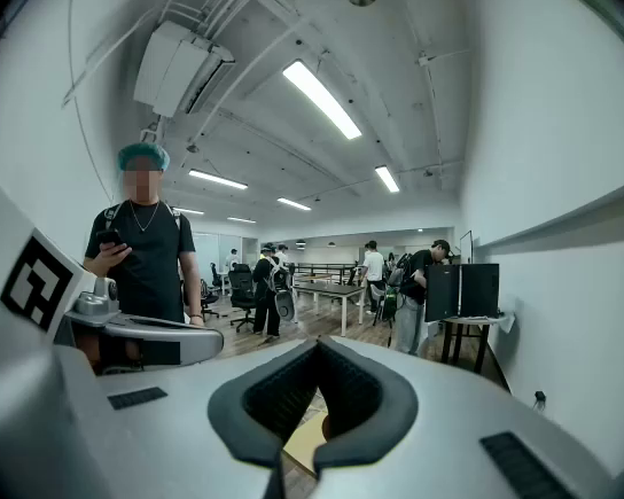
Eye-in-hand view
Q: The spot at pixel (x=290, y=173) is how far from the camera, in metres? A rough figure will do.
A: 4.34 metres
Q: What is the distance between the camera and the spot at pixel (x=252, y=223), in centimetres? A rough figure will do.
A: 629 centimetres
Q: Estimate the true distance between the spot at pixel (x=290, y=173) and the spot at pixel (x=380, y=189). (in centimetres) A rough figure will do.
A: 259 centimetres
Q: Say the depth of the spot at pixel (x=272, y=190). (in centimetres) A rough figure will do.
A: 543 centimetres
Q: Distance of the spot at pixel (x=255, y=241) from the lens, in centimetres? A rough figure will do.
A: 629 centimetres
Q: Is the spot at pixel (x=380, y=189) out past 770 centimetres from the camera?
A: no
